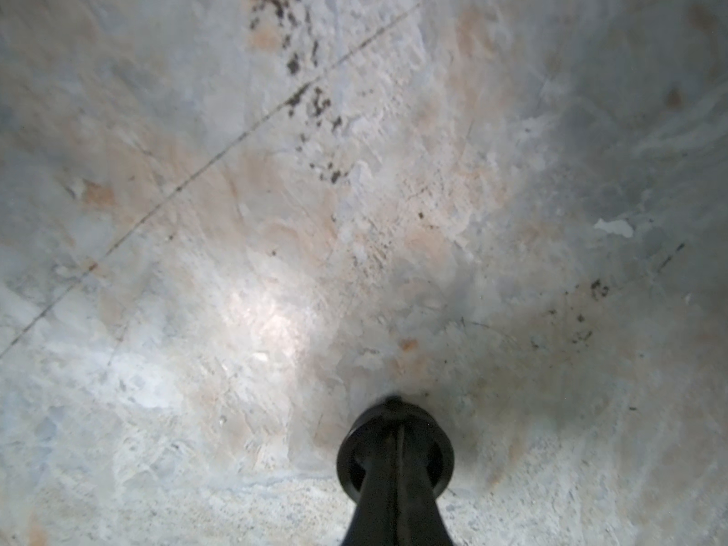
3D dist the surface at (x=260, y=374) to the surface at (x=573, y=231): 10.1cm.
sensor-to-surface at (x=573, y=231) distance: 8.3cm.
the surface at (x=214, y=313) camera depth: 9.3cm.
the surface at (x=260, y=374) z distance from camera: 9.7cm.
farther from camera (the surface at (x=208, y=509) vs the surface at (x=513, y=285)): The surface at (x=208, y=509).
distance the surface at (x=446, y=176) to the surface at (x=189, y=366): 9.2cm.
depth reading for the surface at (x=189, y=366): 9.8cm.
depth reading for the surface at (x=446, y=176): 8.1cm.
